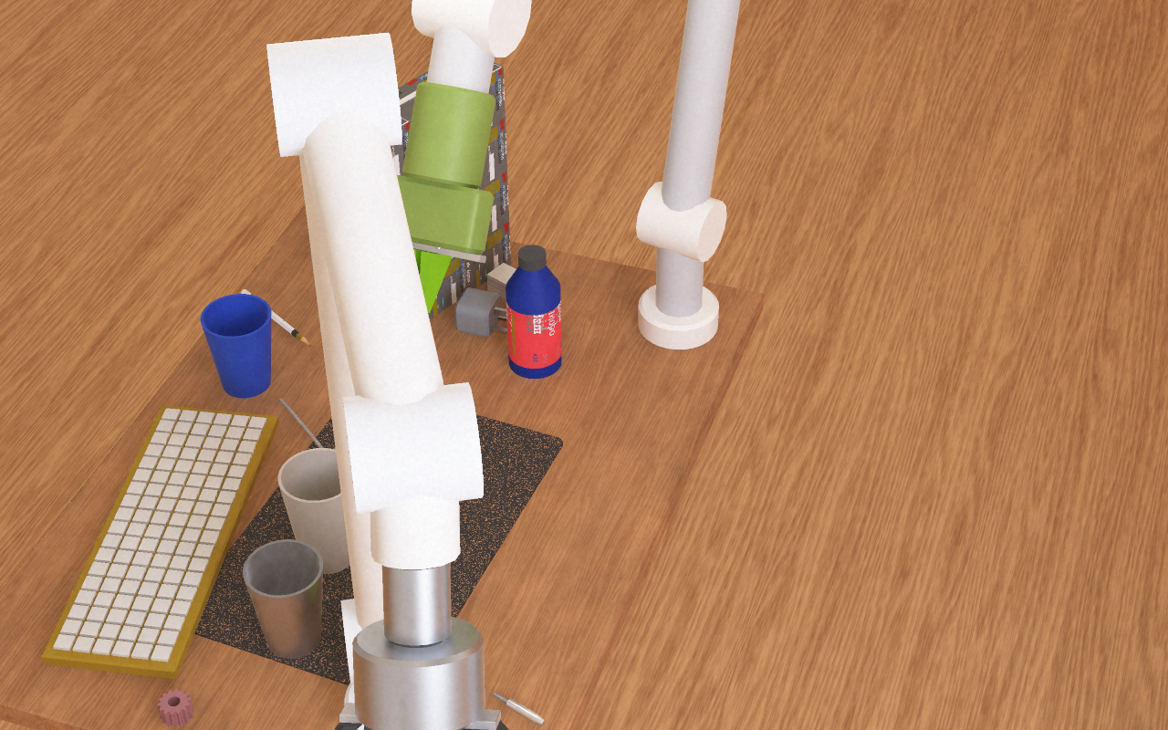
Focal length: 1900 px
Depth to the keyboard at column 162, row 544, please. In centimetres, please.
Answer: 188 cm
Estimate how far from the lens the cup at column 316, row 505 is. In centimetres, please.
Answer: 179 cm
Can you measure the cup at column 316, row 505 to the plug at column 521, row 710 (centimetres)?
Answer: 27 cm
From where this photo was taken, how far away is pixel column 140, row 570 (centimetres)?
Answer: 185 cm
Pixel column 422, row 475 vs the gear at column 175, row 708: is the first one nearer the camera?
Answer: yes
